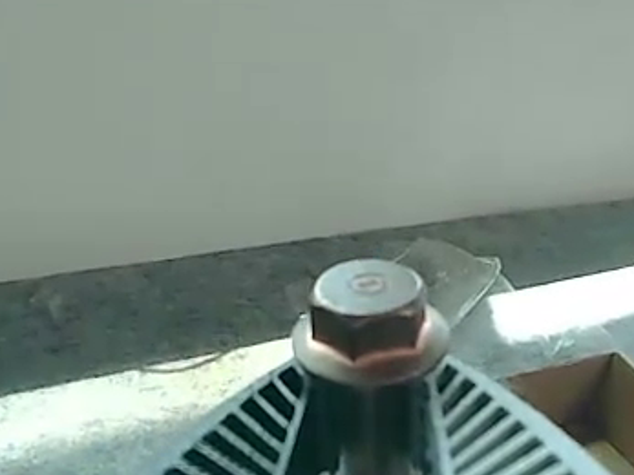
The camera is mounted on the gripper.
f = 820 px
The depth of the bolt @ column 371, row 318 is 11.5 centimeters.
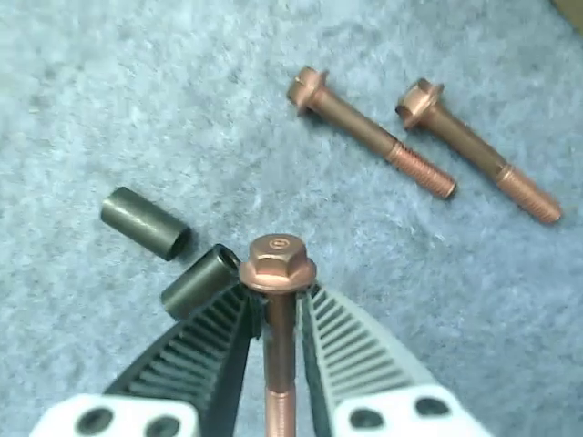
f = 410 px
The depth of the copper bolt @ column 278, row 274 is 10.3 centimeters.
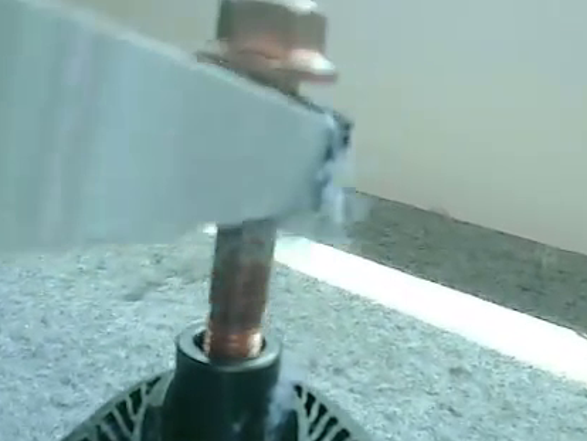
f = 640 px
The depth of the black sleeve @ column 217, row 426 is 10.7 centimeters.
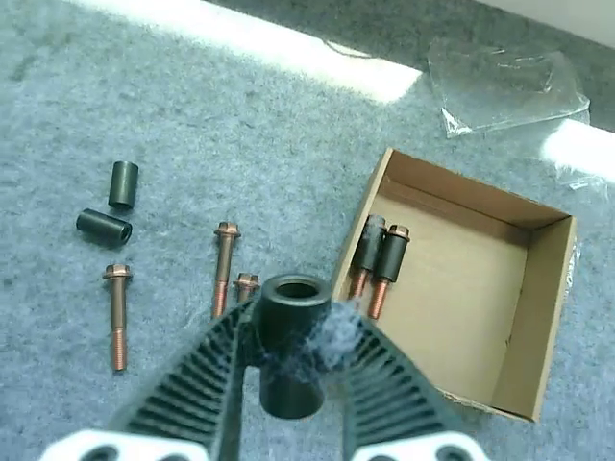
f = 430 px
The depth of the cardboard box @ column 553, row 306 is 30.1 centimeters.
